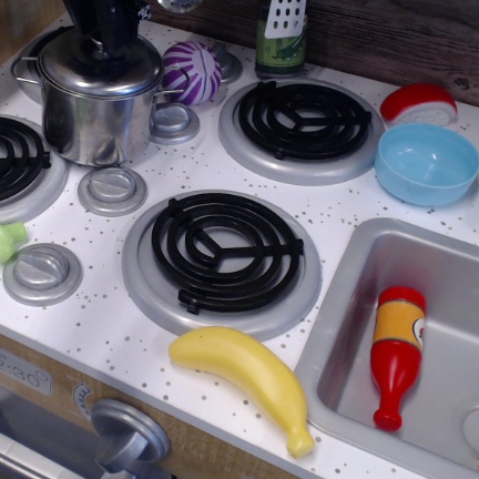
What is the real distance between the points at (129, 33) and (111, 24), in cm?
3.1
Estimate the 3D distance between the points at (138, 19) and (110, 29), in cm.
2.7
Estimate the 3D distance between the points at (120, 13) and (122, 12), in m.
0.002
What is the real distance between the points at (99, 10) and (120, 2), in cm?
1.7
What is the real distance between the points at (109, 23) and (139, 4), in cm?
2.9
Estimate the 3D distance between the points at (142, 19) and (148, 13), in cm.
0.5
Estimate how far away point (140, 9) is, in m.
0.437
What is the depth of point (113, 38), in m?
0.469
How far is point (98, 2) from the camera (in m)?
0.448
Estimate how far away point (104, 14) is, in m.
0.452
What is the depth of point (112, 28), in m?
0.459
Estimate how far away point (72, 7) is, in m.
0.487
